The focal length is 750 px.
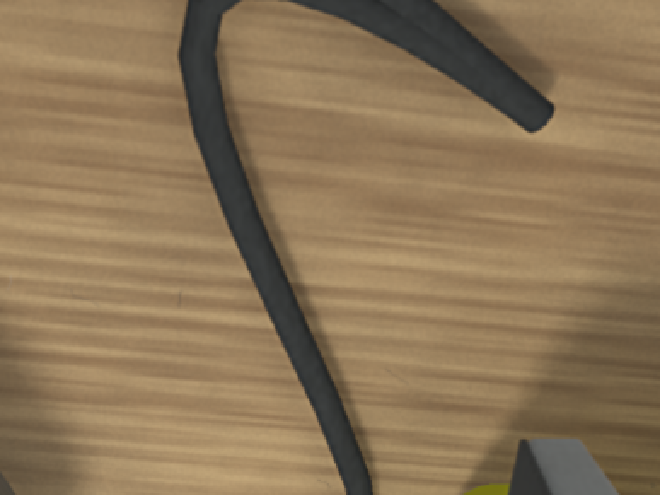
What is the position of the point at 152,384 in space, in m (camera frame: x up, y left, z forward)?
(-0.031, 0.040, 0.166)

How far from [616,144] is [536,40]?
0.028 m

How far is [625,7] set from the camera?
0.451 ft

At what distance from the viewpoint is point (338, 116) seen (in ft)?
0.465

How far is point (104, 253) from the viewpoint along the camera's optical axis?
150mm

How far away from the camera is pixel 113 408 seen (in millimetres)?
169

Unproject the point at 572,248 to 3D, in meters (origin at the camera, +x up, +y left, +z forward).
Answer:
(0.000, -0.050, 0.160)

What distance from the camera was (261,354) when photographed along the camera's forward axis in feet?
0.542

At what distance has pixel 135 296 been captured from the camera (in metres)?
0.156

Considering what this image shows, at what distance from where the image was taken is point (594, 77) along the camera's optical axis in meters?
0.143

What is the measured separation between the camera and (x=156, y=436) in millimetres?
173

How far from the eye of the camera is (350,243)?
154 millimetres

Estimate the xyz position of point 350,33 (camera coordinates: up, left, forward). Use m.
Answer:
(0.038, -0.004, 0.135)
